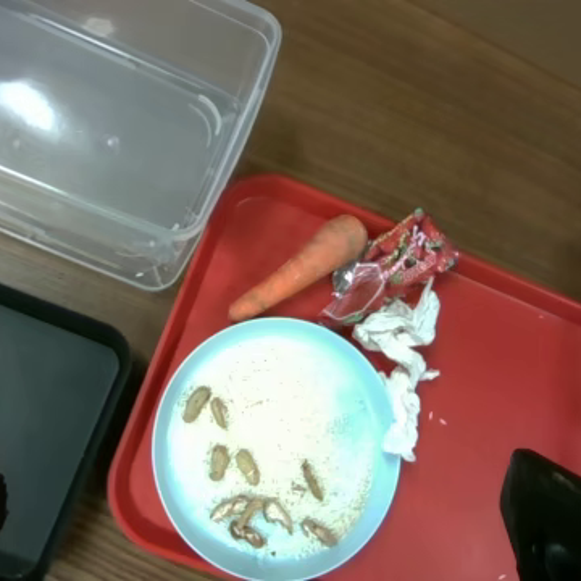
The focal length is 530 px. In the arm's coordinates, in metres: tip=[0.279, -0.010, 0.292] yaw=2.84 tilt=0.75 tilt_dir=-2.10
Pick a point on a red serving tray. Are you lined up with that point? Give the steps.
Red serving tray: at (533, 355)
Where the gripper would land, going straight down: (167, 446)
Gap right in the picture ≈ 0.317 m
Gap up in the picture ≈ 0.078 m
Picture right, in the arm's axes = (cos(yaw), sin(yaw)) = (cos(2.84), sin(2.84)) = (-0.955, 0.297)
Picture up, in the arm's axes = (-sin(yaw), cos(yaw)) = (-0.297, -0.955)
Move = gap right · picture right + gap up · picture up = 0.317 · (-0.955, 0.297) + 0.078 · (-0.297, -0.955) = (-0.326, 0.020) m
Target = tip + move = (0.279, -0.010) + (-0.326, 0.020) = (-0.047, 0.010) m
Distance to move = √((-0.326)² + 0.020²) = 0.327 m
Lined up (within 0.02 m)? 0.327 ≥ 0.02, so no
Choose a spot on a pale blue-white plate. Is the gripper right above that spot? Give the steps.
Pale blue-white plate: at (231, 336)
Where the gripper would land, going straight down: (167, 446)
Gap right in the picture ≈ 0.043 m
Gap up in the picture ≈ 0.079 m
Picture right, in the arm's axes = (cos(yaw), sin(yaw)) = (cos(2.84), sin(2.84)) = (-0.955, 0.297)
Picture up, in the arm's axes = (-sin(yaw), cos(yaw)) = (-0.297, -0.955)
Move = gap right · picture right + gap up · picture up = 0.043 · (-0.955, 0.297) + 0.079 · (-0.297, -0.955) = (-0.065, -0.063) m
Target = tip + move = (0.279, -0.010) + (-0.065, -0.063) = (0.214, -0.073) m
Distance to move = √((-0.065)² + (-0.063)²) = 0.091 m
Lined up (within 0.02 m)? 0.091 ≥ 0.02, so no
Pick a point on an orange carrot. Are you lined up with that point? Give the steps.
Orange carrot: at (336, 244)
Where the gripper would land, going straight down: (167, 446)
Gap right in the picture ≈ 0.123 m
Gap up in the picture ≈ 0.153 m
Picture right, in the arm's axes = (cos(yaw), sin(yaw)) = (cos(2.84), sin(2.84)) = (-0.955, 0.297)
Picture up, in the arm's axes = (-sin(yaw), cos(yaw)) = (-0.297, -0.955)
Move = gap right · picture right + gap up · picture up = 0.123 · (-0.955, 0.297) + 0.153 · (-0.297, -0.955) = (-0.163, -0.110) m
Target = tip + move = (0.279, -0.010) + (-0.163, -0.110) = (0.116, -0.120) m
Distance to move = √((-0.163)² + (-0.110)²) = 0.197 m
Lined up (within 0.02 m)? 0.197 ≥ 0.02, so no
